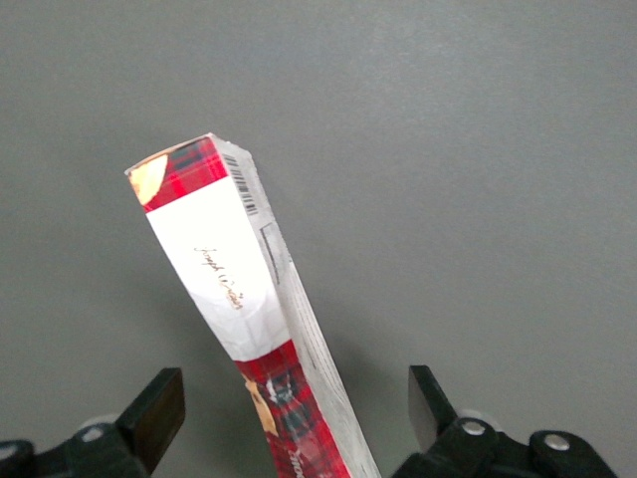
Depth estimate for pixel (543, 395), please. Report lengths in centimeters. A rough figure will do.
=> 25 centimeters
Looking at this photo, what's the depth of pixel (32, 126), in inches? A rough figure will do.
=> 9 inches
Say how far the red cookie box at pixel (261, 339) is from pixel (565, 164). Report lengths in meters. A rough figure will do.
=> 0.20 meters
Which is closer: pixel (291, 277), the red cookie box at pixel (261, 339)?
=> The red cookie box at pixel (261, 339)
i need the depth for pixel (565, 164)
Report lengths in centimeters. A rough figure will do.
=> 23 centimeters
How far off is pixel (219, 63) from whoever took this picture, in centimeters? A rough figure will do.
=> 23 centimeters
